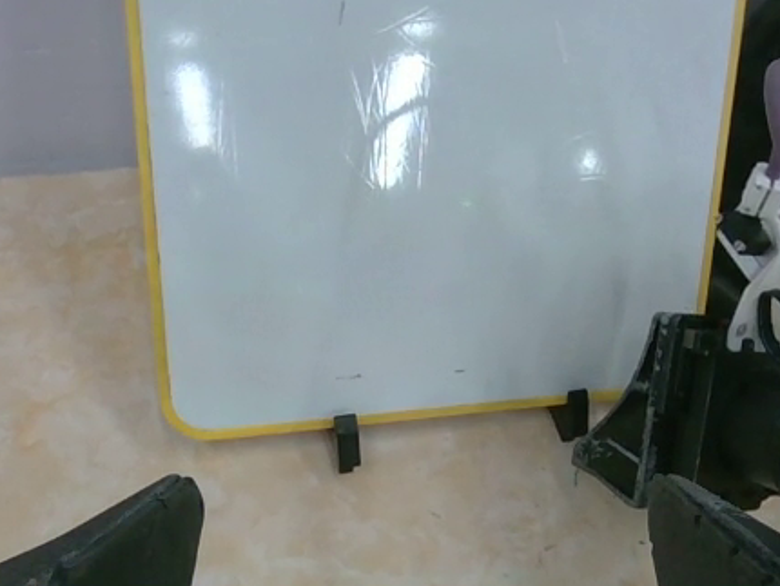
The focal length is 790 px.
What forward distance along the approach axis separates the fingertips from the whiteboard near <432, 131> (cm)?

30.5 cm

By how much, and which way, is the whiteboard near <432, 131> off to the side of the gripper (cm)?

0.6 cm to the right

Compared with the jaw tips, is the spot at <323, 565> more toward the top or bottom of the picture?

bottom

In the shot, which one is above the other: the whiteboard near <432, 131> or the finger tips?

the whiteboard near <432, 131>

